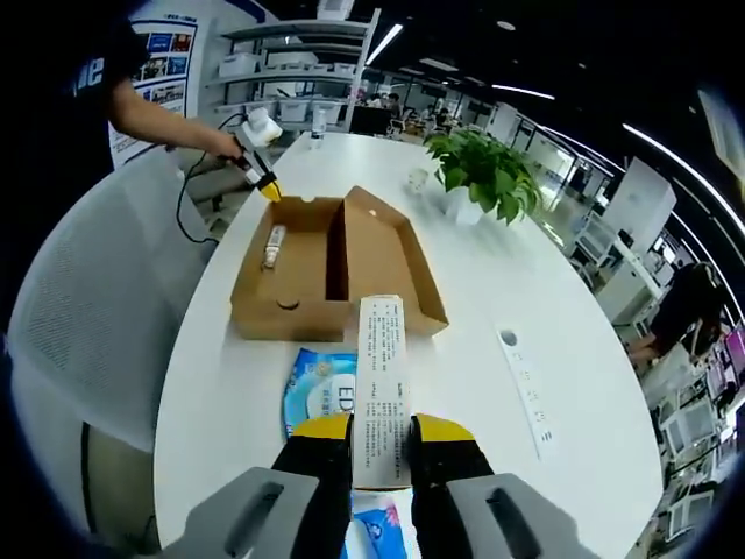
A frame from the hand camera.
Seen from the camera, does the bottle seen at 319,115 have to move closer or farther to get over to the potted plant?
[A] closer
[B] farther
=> A
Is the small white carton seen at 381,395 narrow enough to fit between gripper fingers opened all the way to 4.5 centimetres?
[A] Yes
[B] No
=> A
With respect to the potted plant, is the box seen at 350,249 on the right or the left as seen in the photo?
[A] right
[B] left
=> B
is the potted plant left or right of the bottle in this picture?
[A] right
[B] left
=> A
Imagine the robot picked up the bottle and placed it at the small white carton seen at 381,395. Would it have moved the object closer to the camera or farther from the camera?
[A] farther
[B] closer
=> B
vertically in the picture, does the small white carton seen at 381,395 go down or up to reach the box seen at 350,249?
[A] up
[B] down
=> A
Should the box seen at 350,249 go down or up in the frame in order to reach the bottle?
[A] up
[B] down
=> A
